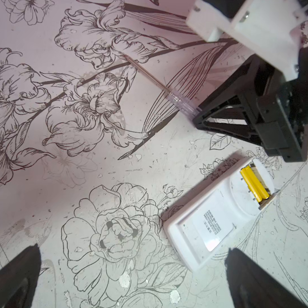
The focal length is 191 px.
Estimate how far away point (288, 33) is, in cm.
12.7
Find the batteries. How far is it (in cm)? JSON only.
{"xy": [254, 185], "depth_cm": 23.3}
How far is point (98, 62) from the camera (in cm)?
23.2
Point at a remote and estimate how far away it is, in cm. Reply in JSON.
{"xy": [209, 219], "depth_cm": 20.9}
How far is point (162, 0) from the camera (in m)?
0.270
